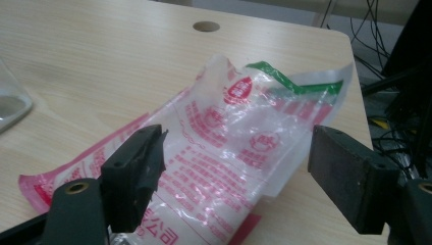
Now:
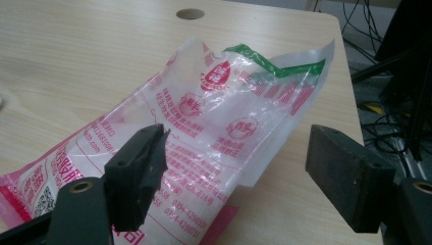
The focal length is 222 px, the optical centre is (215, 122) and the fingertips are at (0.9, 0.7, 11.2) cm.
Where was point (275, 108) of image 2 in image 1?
[295, 124]
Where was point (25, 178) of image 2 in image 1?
[63, 178]
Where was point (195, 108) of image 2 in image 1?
[218, 120]
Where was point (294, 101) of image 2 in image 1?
[314, 118]
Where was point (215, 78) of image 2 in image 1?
[237, 92]
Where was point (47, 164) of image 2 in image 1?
[85, 167]
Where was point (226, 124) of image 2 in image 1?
[249, 137]
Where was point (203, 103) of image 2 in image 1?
[226, 116]
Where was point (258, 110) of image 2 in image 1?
[279, 125]
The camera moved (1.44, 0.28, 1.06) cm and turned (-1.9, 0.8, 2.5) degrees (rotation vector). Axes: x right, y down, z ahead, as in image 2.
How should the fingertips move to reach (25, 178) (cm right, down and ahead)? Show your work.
In image 1: (63, 178)
Lens distortion: small
Corrected for the turn = (63, 178) rotated by (1.9, -0.8, -2.5) degrees = (62, 177)
Parallax in x = 62 − 25 = 37 px
Pixels from centre = 62 − 215 = -153 px
Depth = (focal length × move right − pixels from centre × move ahead) / parallax = (222 × 1.44 − (-153) × 1.06) / 37 = (319.68 − (-162.18)) / 37 = 481.86 / 37 = 13.0 cm
Right of the camera = (x − centre x) × depth / focal length = (25 − 215) × 13.0 / 222 = -11.1 cm
Down from the camera = (y − centre y) × depth / focal length = (178 − 122) × 13.0 / 222 = 3.3 cm
Offset = (right, down, depth) − fingertips = (-11.1, 3.3, 13.0) − (0.9, 0.7, 11.2) = (-12.0, 2.6, 1.8) cm
Is that point where the fingertips would close? no
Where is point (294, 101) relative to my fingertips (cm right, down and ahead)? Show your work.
In image 1: (314, 118)
Lens distortion: small
Corrected for the turn = (314, 118) rotated by (1.9, -0.8, -2.5) degrees = (310, 106)
Parallax in x = 310 − 294 = 16 px
Pixels from centre = 310 − 215 = 95 px
Depth = (focal length × move right − pixels from centre × move ahead) / parallax = (222 × 1.44 − 95 × 1.06) / 16 = (319.68 − 100.7) / 16 = 218.98 / 16 = 13.7 cm
Right of the camera = (x − centre x) × depth / focal length = (294 − 215) × 13.7 / 222 = 4.9 cm
Down from the camera = (y − centre y) × depth / focal length = (101 − 122) × 13.7 / 222 = -1.3 cm
Offset = (right, down, depth) − fingertips = (4.9, -1.3, 13.7) − (0.9, 0.7, 11.2) = (4.0, -2.0, 2.5) cm
Is that point where the fingertips would close? no
